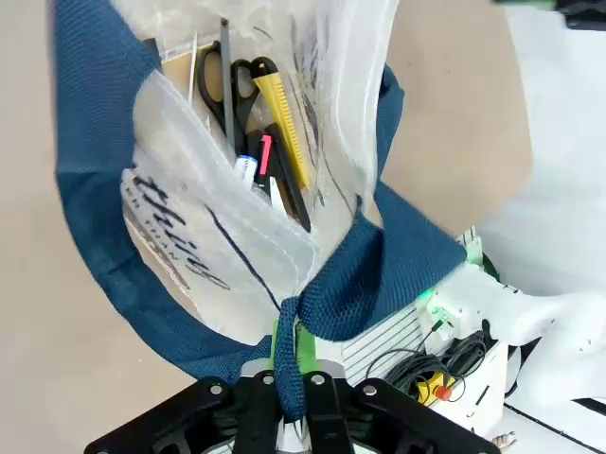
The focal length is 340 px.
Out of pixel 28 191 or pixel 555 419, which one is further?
pixel 555 419

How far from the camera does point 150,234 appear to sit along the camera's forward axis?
327mm

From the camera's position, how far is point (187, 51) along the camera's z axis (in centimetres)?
28.9

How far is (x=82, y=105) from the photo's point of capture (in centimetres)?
24.6

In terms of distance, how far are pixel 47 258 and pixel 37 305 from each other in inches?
2.38

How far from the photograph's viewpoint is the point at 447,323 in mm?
793

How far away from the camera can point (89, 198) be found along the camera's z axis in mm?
290

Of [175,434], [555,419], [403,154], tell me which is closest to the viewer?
[175,434]

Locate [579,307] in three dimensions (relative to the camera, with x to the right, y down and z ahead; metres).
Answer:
(0.525, 0.122, 0.512)

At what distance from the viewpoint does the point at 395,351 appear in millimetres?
803

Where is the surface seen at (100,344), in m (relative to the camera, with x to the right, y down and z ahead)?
(-0.246, 0.117, 0.340)

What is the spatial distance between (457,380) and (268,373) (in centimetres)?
91.3

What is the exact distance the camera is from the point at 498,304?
0.64m

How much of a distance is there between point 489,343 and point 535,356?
44.6 centimetres

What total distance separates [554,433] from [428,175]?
1.90 meters

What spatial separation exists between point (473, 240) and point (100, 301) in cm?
83.6

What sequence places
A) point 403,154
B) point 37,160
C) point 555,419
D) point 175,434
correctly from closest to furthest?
point 175,434
point 37,160
point 403,154
point 555,419

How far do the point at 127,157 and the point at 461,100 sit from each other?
19.00 inches

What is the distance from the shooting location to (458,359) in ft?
2.92

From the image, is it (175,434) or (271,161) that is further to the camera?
(271,161)

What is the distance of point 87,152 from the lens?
0.27 metres

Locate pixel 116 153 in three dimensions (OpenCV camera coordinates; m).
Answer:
(-0.183, -0.087, 0.282)
